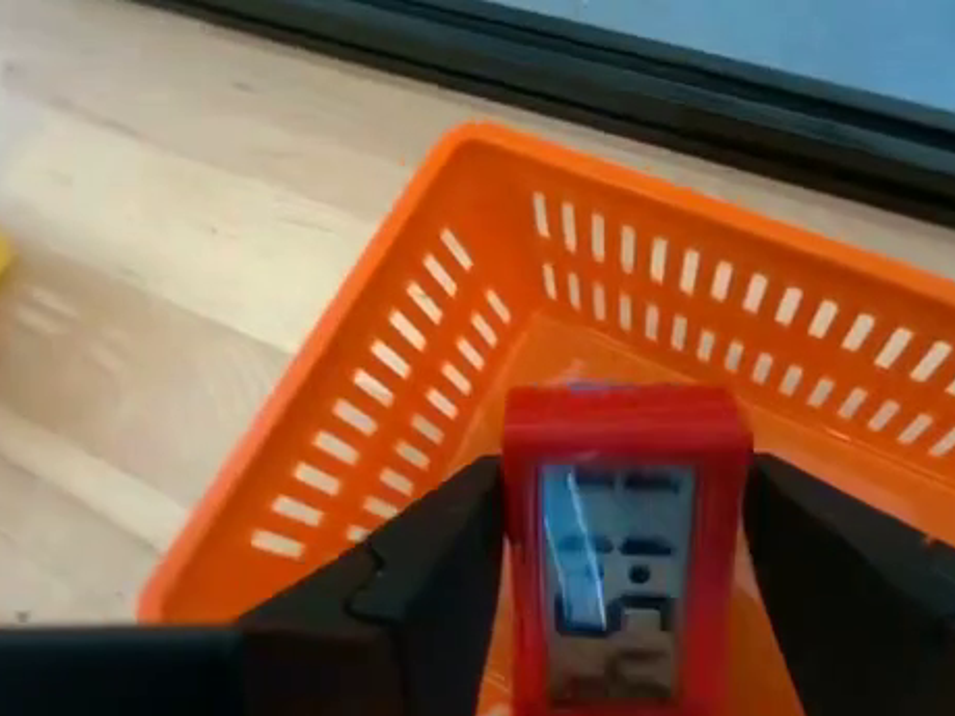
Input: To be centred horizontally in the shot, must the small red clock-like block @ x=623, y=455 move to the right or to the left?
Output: left
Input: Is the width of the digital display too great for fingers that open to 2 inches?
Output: no
